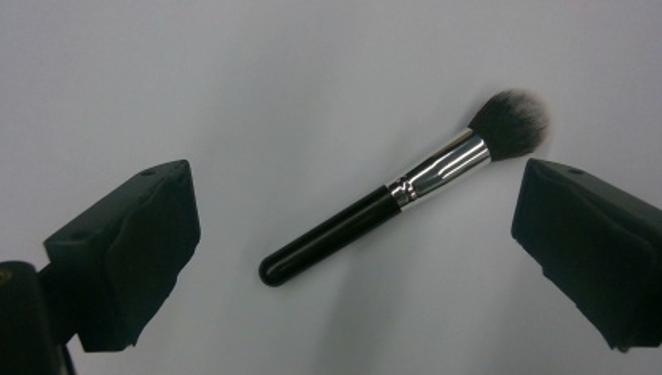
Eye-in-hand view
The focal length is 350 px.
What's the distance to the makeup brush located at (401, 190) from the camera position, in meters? ~0.173m
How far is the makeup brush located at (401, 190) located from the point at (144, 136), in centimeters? ~15.6cm
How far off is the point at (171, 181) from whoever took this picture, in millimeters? ~78mm
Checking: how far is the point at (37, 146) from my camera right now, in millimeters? ~216mm
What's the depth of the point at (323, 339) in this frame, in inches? ~7.3in
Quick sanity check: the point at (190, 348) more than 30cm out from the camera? No
